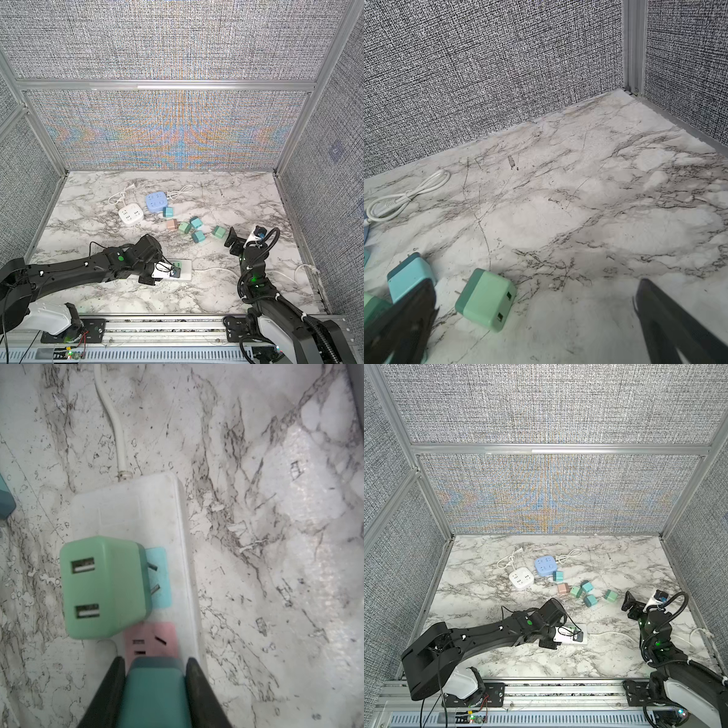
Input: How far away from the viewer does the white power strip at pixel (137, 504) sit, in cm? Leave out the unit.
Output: 12.9
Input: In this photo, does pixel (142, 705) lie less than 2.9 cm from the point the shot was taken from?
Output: nope
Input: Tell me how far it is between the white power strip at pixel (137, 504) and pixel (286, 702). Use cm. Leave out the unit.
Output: 14.8
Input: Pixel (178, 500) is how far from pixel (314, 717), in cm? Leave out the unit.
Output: 14.7
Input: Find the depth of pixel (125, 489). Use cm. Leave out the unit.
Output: 13.1
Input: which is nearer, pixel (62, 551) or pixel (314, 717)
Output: pixel (62, 551)
